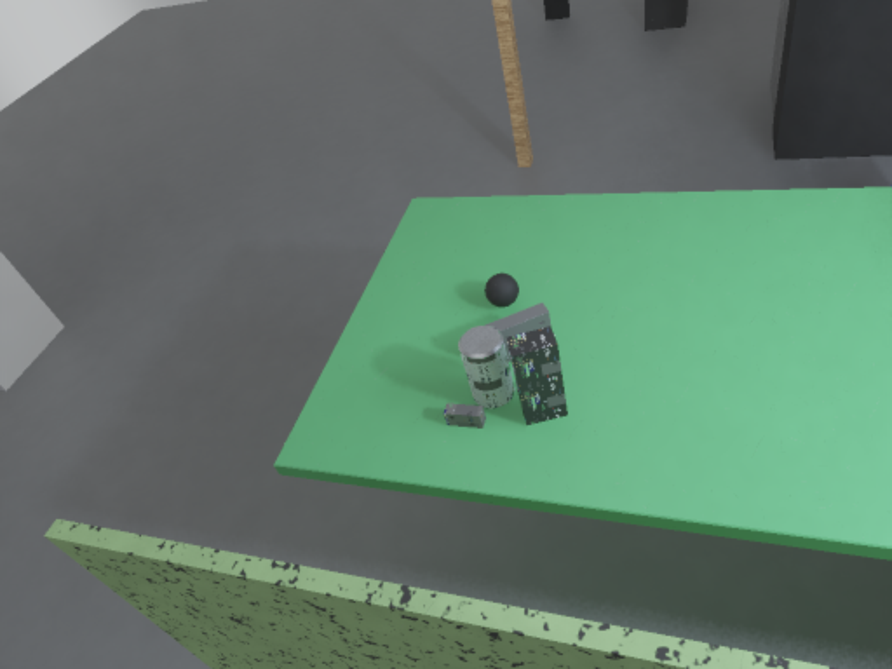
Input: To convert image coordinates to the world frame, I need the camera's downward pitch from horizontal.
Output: 43°
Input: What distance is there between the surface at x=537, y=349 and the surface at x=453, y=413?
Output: 18.5 centimeters
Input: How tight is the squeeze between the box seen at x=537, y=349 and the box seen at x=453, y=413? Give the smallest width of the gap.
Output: 5.6 centimeters
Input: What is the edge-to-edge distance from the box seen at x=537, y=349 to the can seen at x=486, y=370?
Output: 2.0 centimeters
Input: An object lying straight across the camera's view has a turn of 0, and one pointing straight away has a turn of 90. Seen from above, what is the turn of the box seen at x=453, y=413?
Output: 15°
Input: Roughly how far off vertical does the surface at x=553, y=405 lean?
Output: 0°
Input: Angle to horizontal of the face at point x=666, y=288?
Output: 0°
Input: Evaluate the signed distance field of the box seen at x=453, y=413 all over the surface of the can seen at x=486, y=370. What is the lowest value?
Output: 1.6 centimeters
